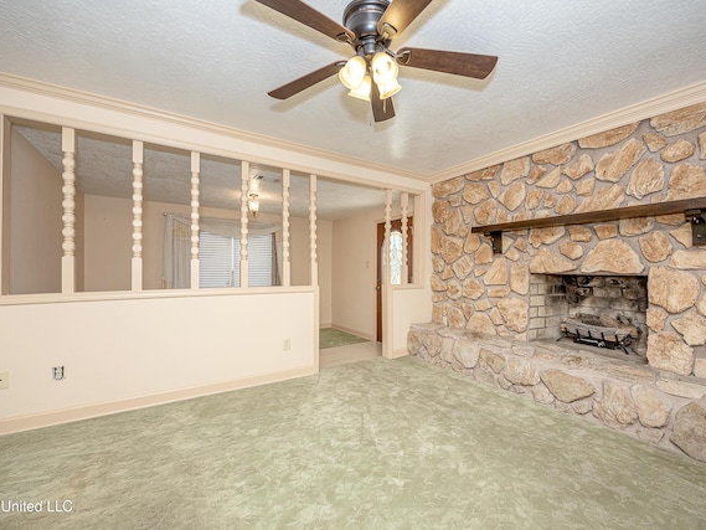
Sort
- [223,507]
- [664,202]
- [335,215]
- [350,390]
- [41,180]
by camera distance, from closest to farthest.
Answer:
[223,507] → [664,202] → [350,390] → [41,180] → [335,215]

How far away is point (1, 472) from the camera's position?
1.80m

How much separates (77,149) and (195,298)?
211 cm

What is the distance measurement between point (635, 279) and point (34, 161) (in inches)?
235

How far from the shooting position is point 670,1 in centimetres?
146

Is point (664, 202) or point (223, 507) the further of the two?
point (664, 202)

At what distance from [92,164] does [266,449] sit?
388cm

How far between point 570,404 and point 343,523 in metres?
2.01

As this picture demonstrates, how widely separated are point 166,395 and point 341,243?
4.51 meters

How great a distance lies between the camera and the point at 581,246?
8.97 feet

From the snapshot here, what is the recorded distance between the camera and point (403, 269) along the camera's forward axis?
432 cm

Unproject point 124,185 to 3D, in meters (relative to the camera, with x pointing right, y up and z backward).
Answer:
(-3.29, 1.15, -4.61)

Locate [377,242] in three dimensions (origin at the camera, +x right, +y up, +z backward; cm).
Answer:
(47, 41, -569)

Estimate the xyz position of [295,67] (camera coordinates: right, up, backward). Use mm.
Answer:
(-363, 1271, -2016)

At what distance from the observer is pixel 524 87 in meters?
2.16

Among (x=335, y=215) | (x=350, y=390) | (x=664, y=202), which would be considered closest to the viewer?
(x=664, y=202)

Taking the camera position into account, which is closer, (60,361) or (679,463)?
(679,463)

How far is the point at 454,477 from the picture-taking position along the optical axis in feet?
5.54

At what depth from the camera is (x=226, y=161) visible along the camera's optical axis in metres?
3.19

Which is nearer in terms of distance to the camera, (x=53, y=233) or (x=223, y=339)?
(x=223, y=339)

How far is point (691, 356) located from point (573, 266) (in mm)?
990

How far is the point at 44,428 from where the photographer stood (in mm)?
2272

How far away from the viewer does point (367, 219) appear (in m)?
5.96
